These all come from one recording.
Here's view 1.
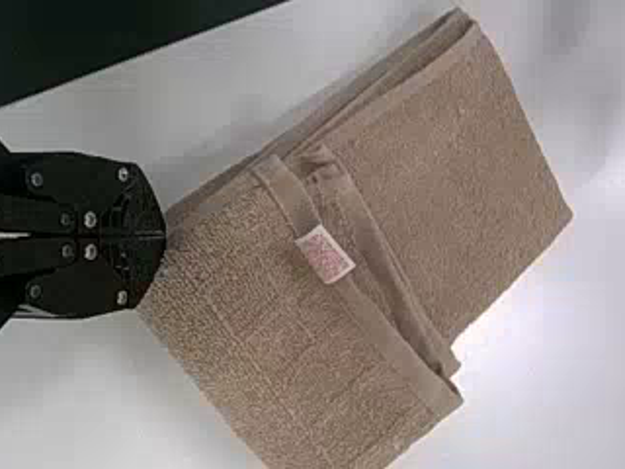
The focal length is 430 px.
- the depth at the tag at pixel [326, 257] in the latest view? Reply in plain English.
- Roughly 21.8 cm from the viewpoint.
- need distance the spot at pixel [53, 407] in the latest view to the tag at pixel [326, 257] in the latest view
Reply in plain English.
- Roughly 15.2 cm in a straight line.
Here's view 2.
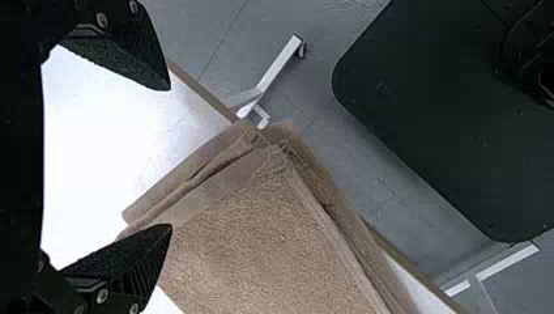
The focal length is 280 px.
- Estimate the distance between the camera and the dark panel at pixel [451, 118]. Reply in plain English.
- Estimated at 59.5 cm.
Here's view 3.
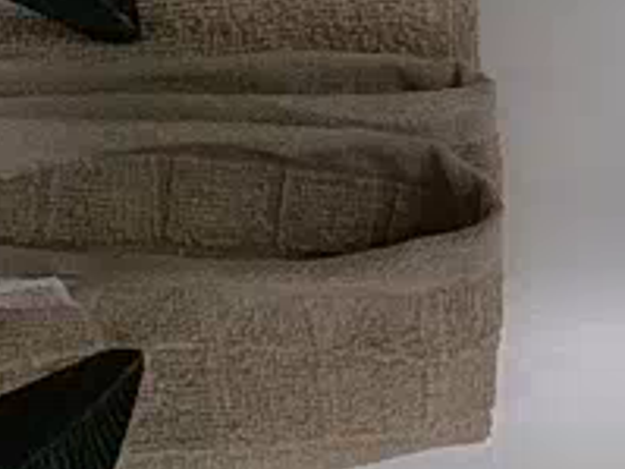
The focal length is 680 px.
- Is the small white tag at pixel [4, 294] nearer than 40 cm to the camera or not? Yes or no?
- Yes
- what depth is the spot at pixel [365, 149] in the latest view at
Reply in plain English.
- Estimated at 20.4 cm.
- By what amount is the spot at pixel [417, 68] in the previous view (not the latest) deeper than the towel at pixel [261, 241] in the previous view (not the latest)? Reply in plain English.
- The spot at pixel [417, 68] in the previous view (not the latest) sits 36.4 cm further back.
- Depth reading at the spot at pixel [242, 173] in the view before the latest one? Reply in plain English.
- Somewhere near 18.9 cm.
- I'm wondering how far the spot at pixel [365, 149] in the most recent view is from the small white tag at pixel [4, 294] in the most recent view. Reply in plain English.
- Just about 11.0 cm.
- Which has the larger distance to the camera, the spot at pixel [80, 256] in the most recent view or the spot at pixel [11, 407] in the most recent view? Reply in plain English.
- The spot at pixel [80, 256] in the most recent view.
